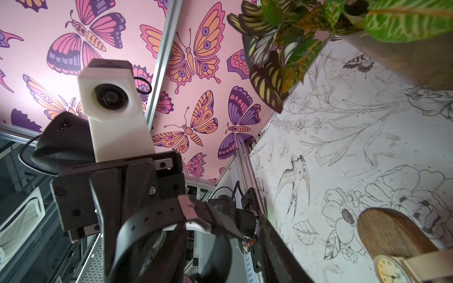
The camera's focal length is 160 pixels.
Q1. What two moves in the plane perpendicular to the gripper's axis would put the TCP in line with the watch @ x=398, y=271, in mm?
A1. 153 mm to the right / 71 mm down.

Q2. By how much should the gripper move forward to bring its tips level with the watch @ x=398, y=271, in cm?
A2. About 1.4 cm.

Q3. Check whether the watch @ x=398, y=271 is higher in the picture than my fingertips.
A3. No.

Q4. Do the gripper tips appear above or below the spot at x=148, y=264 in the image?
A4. Above.

